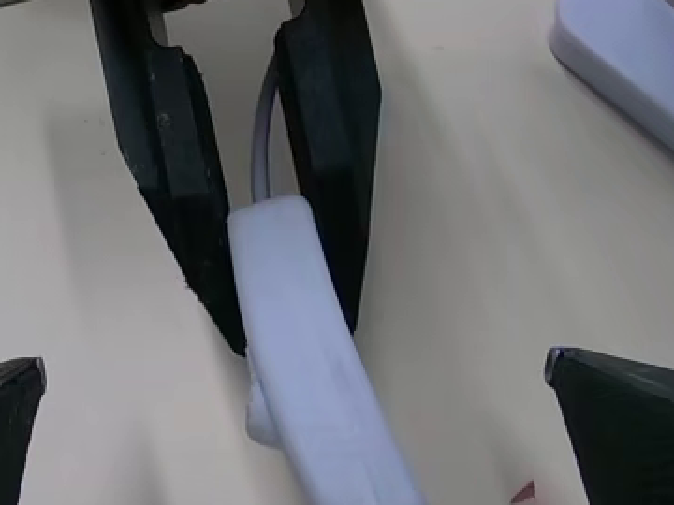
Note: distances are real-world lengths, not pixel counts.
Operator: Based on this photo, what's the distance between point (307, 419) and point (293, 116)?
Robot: The distance from point (307, 419) to point (293, 116) is 2 inches.
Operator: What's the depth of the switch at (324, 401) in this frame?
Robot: In this image, the depth of the switch at (324, 401) is roughly 4 inches.
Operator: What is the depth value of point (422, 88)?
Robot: Point (422, 88) lies at roughly 8 inches from the camera.
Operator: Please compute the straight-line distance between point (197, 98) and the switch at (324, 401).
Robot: The straight-line distance between point (197, 98) and the switch at (324, 401) is 2 inches.
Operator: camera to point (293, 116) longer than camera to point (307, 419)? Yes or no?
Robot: yes
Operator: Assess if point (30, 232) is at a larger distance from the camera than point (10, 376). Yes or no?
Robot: yes
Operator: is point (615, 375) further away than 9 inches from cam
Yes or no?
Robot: no
